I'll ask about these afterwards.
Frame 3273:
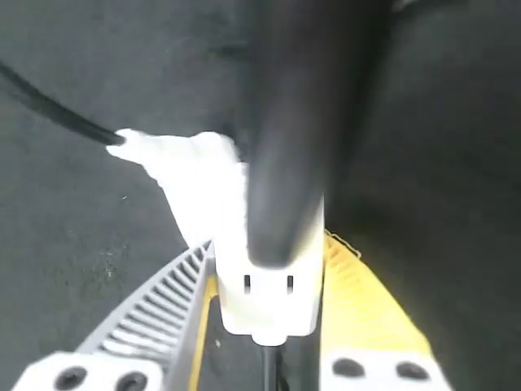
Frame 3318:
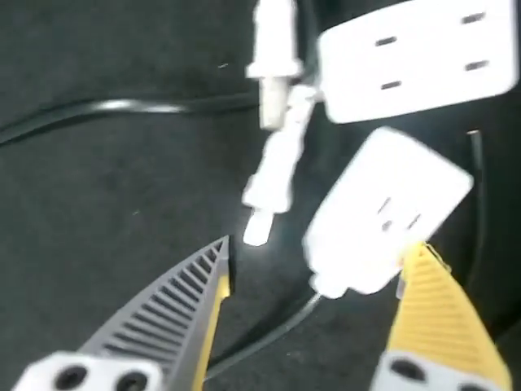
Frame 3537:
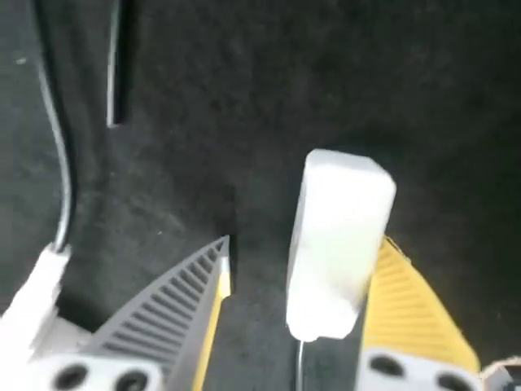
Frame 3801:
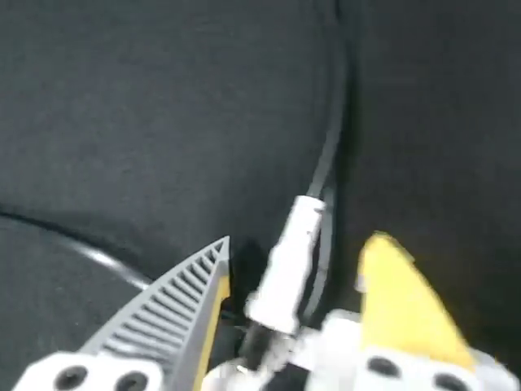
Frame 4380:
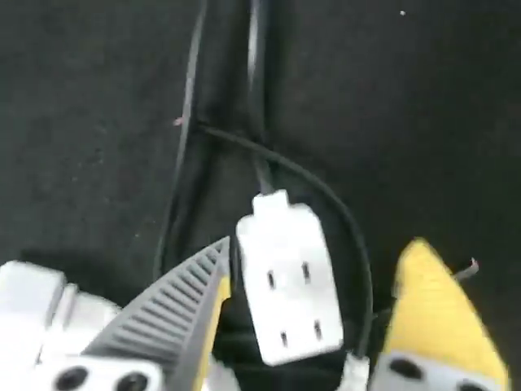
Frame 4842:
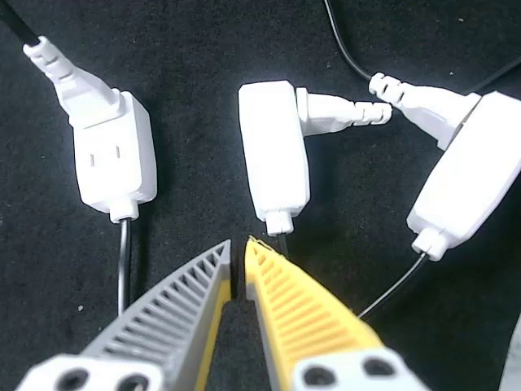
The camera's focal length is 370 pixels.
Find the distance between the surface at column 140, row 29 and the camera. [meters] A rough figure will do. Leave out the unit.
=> 0.19
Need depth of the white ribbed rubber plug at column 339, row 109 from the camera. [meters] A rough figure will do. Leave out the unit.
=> 0.14
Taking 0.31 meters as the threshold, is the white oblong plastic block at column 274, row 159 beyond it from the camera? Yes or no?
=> no
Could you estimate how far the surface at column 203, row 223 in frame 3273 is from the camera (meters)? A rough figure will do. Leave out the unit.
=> 0.14
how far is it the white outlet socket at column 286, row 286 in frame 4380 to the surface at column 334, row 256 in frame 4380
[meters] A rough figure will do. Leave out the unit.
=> 0.03
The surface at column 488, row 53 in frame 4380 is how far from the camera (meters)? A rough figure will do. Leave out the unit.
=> 0.12
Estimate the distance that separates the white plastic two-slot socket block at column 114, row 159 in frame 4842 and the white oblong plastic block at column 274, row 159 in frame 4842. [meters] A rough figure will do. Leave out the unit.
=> 0.07
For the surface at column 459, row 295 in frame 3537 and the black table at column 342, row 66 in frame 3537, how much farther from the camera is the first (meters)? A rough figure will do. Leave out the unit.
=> 0.03
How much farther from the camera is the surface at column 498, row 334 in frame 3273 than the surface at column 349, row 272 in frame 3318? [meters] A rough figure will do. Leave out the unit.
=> 0.02
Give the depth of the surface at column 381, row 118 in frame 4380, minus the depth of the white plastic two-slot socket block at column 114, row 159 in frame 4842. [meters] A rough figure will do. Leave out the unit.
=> -0.03
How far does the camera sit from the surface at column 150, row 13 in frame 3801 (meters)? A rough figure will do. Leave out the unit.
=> 0.14
